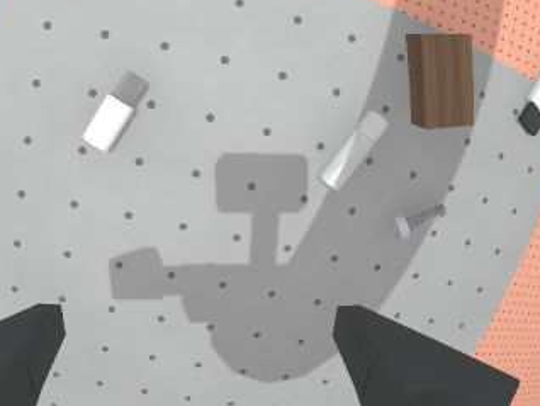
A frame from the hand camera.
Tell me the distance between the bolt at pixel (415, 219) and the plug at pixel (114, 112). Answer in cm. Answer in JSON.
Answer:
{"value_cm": 19}
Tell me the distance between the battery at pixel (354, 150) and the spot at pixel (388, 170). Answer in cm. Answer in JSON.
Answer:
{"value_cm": 4}
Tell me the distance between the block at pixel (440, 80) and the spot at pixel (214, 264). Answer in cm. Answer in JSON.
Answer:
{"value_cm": 17}
